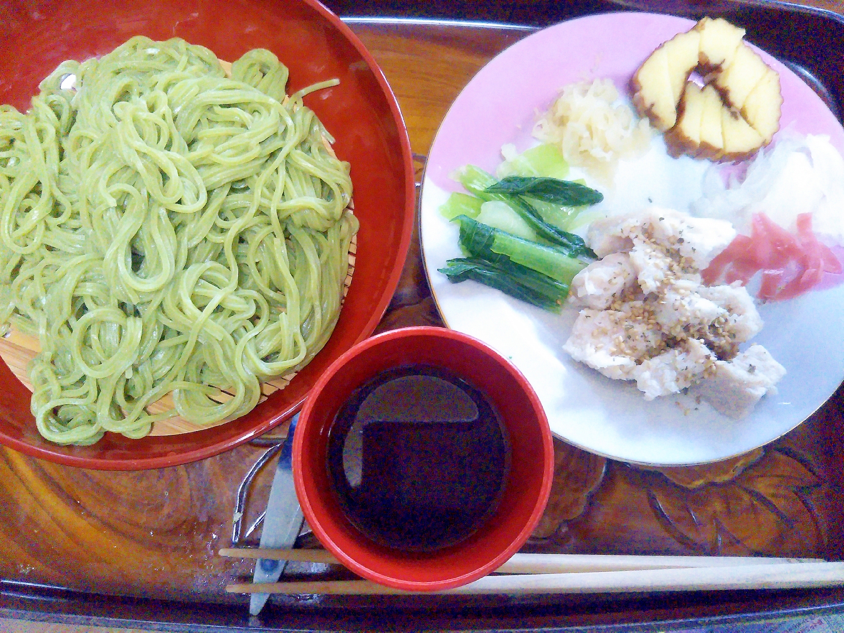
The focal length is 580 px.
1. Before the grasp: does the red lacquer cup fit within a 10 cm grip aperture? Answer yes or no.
Yes.
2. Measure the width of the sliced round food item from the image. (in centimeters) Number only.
5.9
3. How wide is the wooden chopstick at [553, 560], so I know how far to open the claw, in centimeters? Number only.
0.6
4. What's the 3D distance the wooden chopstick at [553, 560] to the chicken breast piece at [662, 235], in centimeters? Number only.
12.4
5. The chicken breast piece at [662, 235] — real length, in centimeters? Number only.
5.4
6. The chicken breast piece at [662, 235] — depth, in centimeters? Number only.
21.5
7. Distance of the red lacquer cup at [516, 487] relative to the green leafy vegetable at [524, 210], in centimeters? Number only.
11.5
